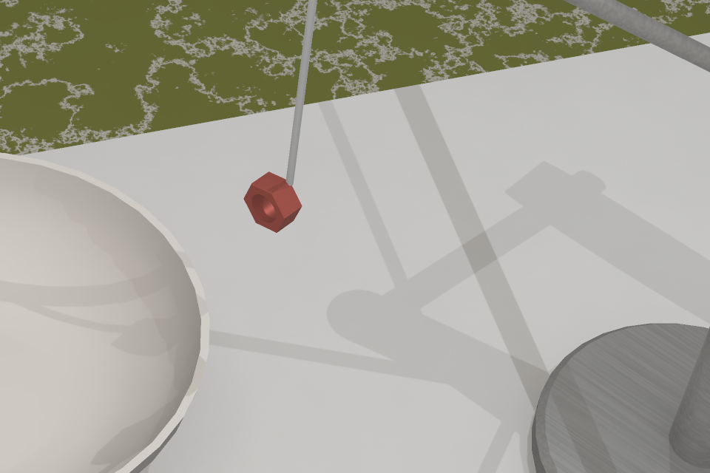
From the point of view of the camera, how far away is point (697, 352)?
0.70 meters

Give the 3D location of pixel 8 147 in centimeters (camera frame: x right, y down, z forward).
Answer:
(-31.9, -8.2, 166.7)

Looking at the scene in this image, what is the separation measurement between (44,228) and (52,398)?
70 mm

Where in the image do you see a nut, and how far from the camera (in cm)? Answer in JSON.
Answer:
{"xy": [272, 202], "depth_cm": 58.3}

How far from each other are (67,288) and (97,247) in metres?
0.02

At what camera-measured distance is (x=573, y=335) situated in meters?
0.71

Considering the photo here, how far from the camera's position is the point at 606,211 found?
76.8cm

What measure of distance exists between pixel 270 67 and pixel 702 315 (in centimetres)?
110.0

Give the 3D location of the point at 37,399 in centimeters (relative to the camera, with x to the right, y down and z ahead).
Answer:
(-11.5, 5.9, 65.7)

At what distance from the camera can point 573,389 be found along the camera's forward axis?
67.7 centimetres

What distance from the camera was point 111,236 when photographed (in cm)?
68.0

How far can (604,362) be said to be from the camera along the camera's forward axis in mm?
688

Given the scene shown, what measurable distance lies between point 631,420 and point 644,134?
179 mm

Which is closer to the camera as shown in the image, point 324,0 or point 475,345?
point 475,345

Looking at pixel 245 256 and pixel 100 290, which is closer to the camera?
pixel 100 290

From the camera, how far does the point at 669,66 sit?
0.84m

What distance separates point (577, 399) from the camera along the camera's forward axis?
674 millimetres

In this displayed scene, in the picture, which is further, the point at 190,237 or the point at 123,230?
the point at 190,237
